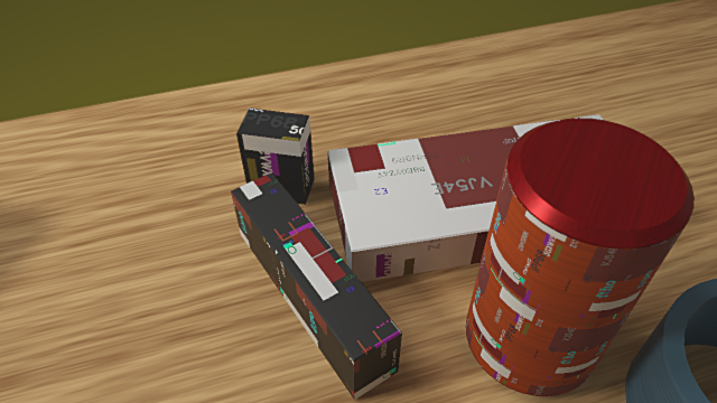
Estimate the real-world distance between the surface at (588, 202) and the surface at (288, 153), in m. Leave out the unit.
0.181

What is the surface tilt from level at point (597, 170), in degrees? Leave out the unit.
0

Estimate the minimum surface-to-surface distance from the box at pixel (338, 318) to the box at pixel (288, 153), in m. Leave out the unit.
0.013

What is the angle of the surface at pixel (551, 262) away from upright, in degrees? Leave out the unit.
0

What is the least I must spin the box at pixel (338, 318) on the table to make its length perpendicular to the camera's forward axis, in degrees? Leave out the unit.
56

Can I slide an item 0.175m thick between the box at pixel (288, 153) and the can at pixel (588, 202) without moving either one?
No

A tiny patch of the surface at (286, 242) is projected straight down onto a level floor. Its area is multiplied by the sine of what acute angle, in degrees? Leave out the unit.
90

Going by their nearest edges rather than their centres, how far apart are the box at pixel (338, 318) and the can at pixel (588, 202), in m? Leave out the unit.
0.038

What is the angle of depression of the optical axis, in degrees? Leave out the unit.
47

